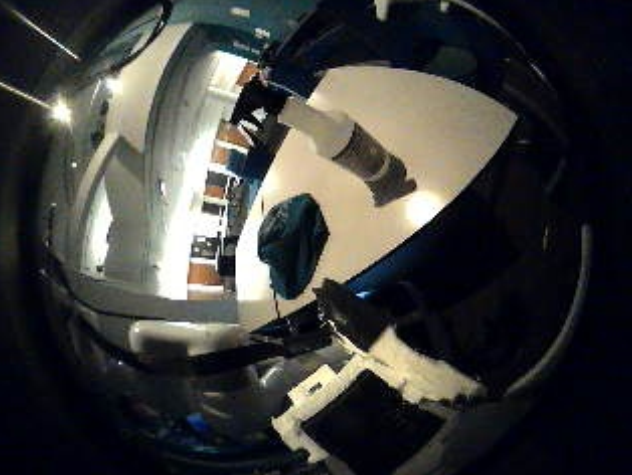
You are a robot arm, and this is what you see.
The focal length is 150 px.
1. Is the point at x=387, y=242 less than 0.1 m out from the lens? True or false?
false
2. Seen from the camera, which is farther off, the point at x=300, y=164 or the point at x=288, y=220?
the point at x=300, y=164
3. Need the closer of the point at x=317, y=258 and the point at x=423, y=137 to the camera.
the point at x=423, y=137
